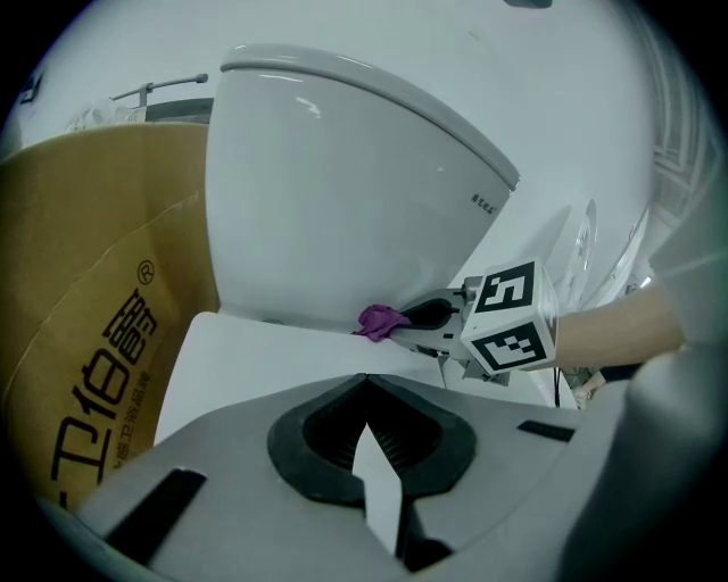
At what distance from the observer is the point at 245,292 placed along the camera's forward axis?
214 mm

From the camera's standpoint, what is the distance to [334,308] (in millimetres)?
253

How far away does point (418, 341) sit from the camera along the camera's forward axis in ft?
0.663

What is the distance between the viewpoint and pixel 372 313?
9.55 inches

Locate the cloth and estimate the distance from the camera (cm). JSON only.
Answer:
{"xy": [381, 321], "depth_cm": 23.6}

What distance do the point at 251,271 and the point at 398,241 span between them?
0.611 feet

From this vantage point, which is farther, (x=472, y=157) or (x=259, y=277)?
(x=259, y=277)

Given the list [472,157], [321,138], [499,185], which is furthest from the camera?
[499,185]

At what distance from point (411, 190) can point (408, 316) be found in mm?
169

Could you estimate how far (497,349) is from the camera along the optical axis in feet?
0.384

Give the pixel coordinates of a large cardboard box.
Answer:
[79,296]

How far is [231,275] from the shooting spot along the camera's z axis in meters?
0.194

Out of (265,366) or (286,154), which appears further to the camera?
(265,366)

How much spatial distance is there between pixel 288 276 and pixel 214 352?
0.129m

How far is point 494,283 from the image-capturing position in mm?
138

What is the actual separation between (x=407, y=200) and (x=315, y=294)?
165 mm

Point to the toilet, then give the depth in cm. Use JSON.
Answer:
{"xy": [341, 192], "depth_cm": 15.3}

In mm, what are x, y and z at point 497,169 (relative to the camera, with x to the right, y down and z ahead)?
(156, -142, 148)

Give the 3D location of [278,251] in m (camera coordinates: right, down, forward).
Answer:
(-0.101, -0.045, 0.185)

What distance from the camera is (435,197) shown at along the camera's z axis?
16.6 cm
